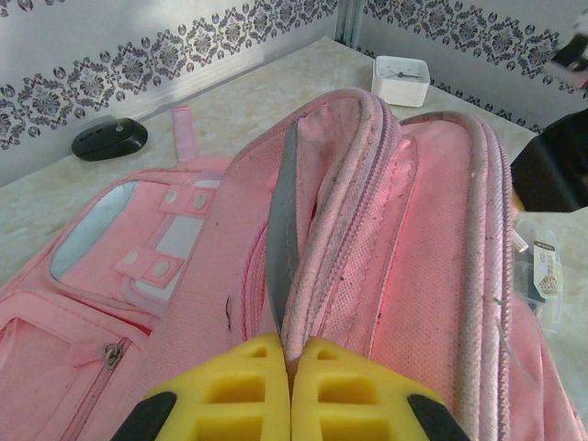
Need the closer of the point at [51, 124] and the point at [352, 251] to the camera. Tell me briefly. The closer one is the point at [352, 251].
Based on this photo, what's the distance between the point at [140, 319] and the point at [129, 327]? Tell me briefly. 1.2cm
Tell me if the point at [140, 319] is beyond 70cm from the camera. No
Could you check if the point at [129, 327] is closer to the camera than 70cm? Yes
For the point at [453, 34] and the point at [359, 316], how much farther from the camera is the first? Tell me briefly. Looks like 51.7cm.
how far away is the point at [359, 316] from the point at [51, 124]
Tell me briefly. ~50.8cm
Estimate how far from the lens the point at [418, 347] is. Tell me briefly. Somewhere near 9.4cm.
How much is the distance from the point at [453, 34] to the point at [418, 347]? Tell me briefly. Roughly 68.8cm.
